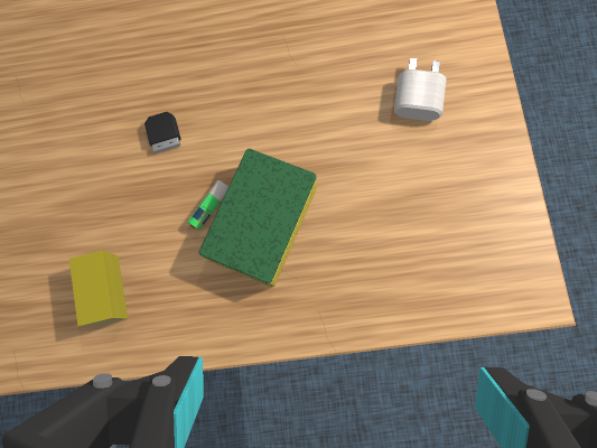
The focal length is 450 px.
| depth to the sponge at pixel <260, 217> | 394 millimeters |
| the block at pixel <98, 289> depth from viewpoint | 392 millimeters |
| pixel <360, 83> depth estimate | 458 millimeters |
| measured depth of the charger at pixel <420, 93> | 425 millimeters |
